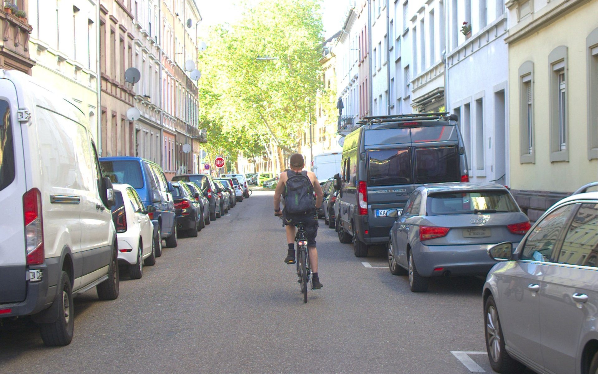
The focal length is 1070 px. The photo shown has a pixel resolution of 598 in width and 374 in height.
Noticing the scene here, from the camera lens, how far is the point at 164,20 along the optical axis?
57525 millimetres

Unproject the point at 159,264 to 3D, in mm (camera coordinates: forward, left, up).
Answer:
(18653, 2406, -1404)

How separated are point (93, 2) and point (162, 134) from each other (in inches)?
806

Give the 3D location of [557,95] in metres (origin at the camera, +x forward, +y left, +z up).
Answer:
(21.41, -5.24, 1.75)

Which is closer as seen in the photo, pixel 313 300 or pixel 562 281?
pixel 562 281

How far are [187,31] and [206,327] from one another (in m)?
61.8

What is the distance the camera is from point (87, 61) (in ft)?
112

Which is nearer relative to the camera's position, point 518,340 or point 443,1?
point 518,340

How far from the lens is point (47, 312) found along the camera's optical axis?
8878 mm

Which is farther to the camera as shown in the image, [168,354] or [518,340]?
[168,354]

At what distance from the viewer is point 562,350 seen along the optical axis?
21.4 ft

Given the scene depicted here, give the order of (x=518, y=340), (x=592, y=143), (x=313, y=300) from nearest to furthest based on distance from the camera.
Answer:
1. (x=518, y=340)
2. (x=313, y=300)
3. (x=592, y=143)

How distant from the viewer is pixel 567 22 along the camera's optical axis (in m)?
20.6

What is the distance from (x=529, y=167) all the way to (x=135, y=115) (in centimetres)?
2524

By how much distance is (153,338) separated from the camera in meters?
10.3

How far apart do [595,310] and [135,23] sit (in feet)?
138

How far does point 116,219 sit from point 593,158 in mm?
9517

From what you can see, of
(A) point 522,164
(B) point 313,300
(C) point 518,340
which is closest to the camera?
(C) point 518,340

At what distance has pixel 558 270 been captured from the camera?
6.80m

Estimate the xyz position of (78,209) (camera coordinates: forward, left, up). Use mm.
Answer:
(10383, 2123, -258)

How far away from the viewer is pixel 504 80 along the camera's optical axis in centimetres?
2658

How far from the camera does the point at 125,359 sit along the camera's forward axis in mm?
9068

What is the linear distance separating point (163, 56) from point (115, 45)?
49.7 feet
